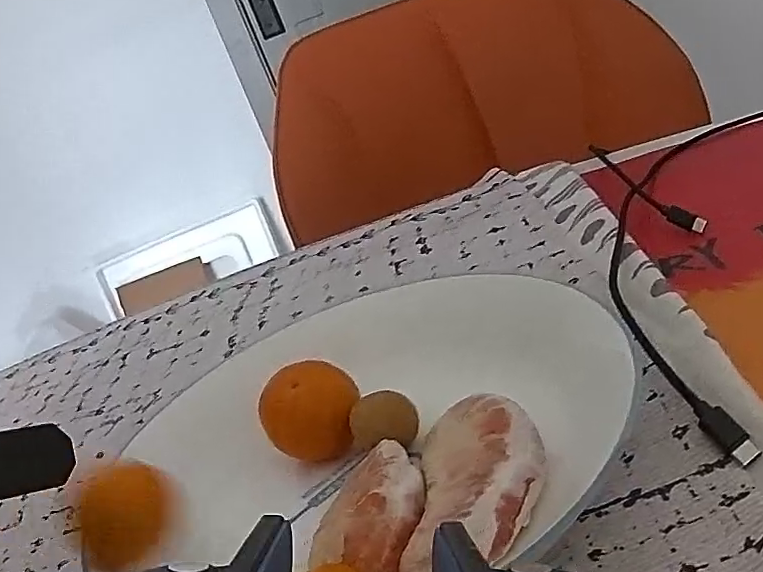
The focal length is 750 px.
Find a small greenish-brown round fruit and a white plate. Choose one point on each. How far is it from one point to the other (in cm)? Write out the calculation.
Small greenish-brown round fruit: pixel (378, 416), depth ≈ 28.0 cm
White plate: pixel (539, 344), depth ≈ 28.1 cm
Gap in the image plane ≈ 6.7 cm
Depth gap = 28.1 - 28.0 = 0.1 cm
Distance = √(gap in the image plane² + depth gap²) = √(6.7² + 0.1²) = 6.7 cm
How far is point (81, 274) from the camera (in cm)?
186.1
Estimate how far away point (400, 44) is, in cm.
79.2
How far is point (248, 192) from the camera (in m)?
1.78
